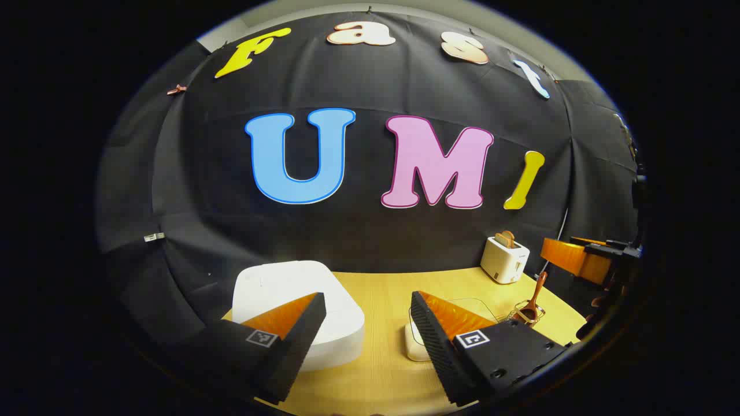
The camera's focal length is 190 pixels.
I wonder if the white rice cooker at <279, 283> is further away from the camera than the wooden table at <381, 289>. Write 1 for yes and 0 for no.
0
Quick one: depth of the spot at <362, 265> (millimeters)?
664 mm from the camera.
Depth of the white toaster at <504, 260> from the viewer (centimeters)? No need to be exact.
54 cm, roughly.
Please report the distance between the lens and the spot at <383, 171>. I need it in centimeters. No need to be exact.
Looks like 51 cm.
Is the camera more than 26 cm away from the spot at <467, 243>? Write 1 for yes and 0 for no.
1
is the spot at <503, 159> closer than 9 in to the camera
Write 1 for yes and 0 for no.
0
